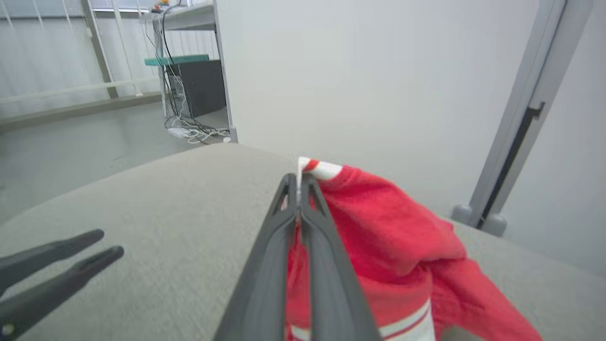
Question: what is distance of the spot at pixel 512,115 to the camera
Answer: It's roughly 44.5 centimeters from the lens.

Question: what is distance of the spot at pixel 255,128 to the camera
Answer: It's roughly 99.5 centimeters from the lens.

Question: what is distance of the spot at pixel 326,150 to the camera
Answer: It's roughly 78.2 centimeters from the lens.

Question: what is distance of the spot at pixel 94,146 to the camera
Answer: It's roughly 148.4 centimeters from the lens.

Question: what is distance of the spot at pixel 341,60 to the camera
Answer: It's roughly 64.0 centimeters from the lens.

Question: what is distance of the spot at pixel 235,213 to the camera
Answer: It's roughly 33.2 centimeters from the lens.

